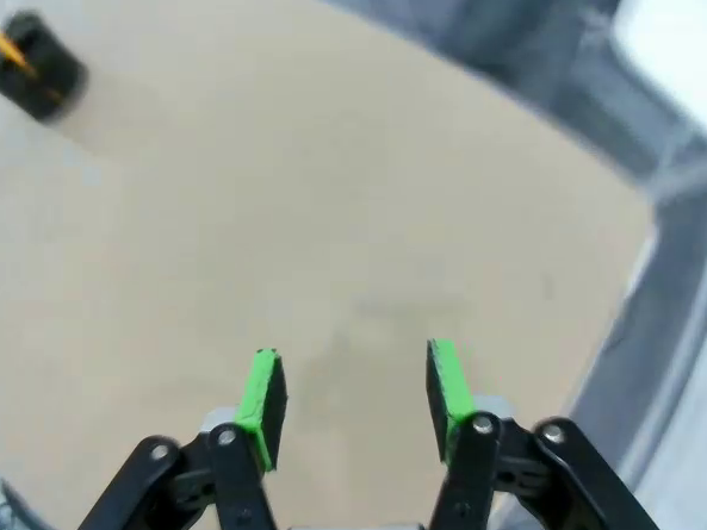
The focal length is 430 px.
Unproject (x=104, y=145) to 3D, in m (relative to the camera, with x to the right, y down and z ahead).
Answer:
(-0.234, -0.113, 0.350)

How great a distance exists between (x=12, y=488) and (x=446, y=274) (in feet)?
1.589

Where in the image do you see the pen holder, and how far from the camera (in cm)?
[37, 61], 27.8 cm

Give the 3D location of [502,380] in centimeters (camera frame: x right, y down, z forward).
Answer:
(12.1, 9.4, 32.9)

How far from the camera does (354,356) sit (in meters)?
0.329

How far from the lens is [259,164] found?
0.350 metres

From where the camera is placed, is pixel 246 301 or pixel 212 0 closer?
pixel 246 301

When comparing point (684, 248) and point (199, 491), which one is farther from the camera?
point (684, 248)

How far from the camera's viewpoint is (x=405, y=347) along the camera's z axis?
331 millimetres

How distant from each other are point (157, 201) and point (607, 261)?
40.1 centimetres

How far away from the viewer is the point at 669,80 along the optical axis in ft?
1.247

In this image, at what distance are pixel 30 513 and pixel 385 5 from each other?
65.5 centimetres

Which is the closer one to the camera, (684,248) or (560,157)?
(560,157)

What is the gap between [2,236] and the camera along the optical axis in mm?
335

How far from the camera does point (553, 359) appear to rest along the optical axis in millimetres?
332

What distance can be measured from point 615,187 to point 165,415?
45.3 cm

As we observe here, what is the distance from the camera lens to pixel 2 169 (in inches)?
13.60

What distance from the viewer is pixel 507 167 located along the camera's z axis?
0.355 meters
